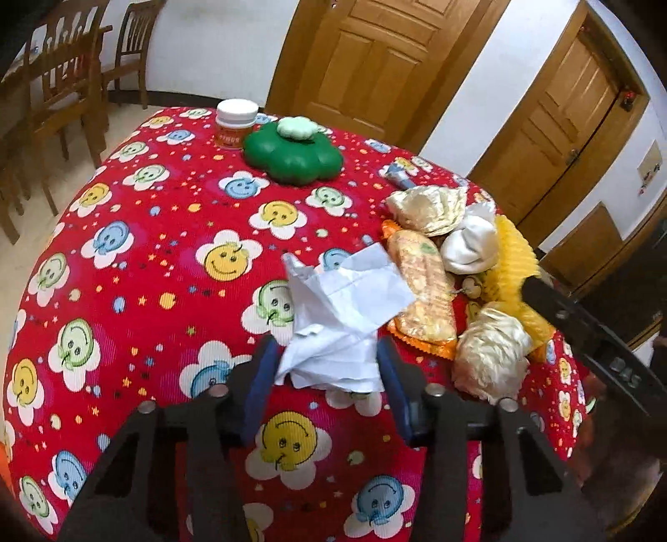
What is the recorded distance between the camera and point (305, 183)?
207 millimetres

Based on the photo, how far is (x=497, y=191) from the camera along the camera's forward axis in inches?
64.31

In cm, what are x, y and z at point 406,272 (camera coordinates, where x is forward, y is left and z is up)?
(15.8, -4.8, 0.2)

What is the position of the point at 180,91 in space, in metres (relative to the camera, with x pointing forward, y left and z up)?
(1.179, 1.019, 1.247)

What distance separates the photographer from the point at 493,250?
0.17m

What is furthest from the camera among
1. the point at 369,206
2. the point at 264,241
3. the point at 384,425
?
the point at 369,206

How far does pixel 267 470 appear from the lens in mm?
87

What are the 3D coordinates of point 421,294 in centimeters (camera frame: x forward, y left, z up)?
(15.1, -5.6, -1.2)

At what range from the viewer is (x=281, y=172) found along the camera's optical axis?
0.20m

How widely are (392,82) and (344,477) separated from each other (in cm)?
173.2

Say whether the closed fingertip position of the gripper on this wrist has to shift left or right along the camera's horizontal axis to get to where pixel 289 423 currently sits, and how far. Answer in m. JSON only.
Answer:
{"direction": "left", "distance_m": 0.019}

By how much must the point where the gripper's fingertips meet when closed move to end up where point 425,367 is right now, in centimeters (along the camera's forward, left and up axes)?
(1.3, -5.8, -2.1)

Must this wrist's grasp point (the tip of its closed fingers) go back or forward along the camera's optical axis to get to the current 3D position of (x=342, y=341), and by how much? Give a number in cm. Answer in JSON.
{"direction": "back", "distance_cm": 2.4}

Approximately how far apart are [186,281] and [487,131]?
5.423ft

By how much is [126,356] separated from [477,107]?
5.404 ft

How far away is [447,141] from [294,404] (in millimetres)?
1593

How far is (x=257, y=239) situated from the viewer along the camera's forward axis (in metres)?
0.16

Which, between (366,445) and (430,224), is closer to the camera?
(366,445)

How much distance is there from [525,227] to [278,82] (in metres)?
2.19

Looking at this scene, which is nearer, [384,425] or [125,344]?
[125,344]

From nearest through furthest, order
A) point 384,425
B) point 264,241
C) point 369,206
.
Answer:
point 384,425
point 264,241
point 369,206

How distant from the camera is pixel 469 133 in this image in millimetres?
1173

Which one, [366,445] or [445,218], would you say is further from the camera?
[445,218]

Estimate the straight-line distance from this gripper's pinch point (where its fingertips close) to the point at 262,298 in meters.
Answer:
0.04

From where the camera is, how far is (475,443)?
11.9 centimetres

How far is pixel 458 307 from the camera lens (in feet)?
0.61

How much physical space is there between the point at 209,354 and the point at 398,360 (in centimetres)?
8.7
